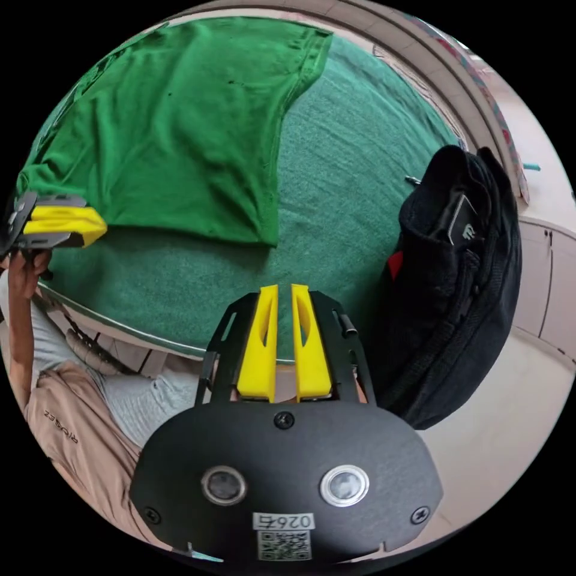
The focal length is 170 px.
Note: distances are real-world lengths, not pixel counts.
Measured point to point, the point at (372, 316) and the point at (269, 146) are 29cm apart.
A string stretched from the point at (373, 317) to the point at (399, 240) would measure 14cm.
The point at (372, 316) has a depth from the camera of 26cm.
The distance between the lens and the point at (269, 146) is 16cm.
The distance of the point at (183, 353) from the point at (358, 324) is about 26cm.
